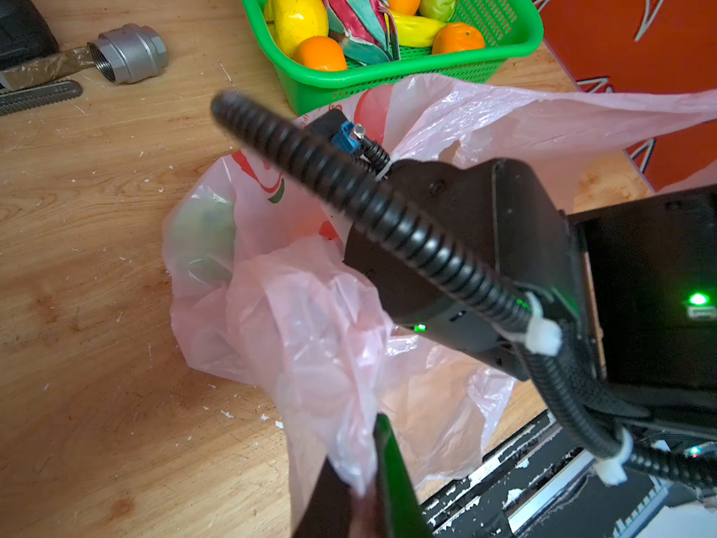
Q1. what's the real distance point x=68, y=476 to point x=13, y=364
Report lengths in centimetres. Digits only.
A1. 9.6

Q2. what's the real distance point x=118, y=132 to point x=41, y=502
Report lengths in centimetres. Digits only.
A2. 31.5

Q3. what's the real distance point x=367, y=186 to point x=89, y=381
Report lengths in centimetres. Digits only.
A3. 31.6

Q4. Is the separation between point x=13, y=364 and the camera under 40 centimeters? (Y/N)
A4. Y

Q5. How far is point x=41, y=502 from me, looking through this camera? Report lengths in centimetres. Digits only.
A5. 22.8

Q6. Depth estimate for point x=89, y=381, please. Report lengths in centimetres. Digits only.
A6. 25.4

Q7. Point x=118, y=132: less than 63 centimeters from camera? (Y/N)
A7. Y

